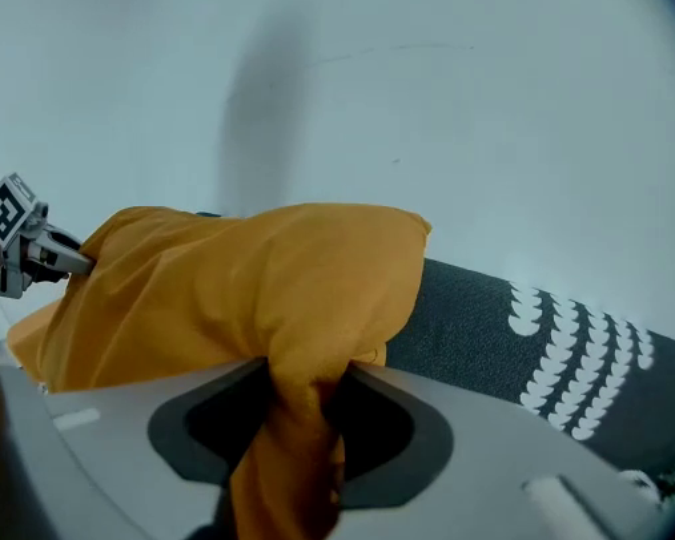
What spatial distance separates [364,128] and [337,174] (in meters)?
0.08

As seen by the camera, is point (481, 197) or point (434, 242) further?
point (434, 242)

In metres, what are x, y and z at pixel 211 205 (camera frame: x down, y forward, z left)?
(-0.181, 0.471, 0.346)

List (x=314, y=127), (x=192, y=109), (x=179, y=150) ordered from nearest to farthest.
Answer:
(x=314, y=127) → (x=192, y=109) → (x=179, y=150)

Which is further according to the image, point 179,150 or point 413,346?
point 179,150

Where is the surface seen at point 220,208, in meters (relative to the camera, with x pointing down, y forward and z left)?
(-0.164, 0.456, 0.304)

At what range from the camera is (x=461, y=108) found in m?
0.19

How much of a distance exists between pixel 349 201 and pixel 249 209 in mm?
240

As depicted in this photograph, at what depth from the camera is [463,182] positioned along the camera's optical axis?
229 mm

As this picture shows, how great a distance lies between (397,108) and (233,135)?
1.128ft

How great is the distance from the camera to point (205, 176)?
441mm

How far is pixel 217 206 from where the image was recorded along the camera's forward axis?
1.502 ft

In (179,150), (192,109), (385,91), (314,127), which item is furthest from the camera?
(179,150)

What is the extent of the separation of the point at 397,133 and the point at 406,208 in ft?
0.34

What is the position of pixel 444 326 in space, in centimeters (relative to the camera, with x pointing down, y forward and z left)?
(7.1, 24.2, -13.5)

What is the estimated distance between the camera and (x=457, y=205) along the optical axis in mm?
244

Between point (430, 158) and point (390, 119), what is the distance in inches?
2.99

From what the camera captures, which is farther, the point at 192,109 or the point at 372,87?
the point at 192,109

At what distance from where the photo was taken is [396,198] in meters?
0.28

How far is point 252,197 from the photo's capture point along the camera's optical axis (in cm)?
39.4

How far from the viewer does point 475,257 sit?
25.6cm

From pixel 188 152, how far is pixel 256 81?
329 millimetres

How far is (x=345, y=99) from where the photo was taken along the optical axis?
243 millimetres
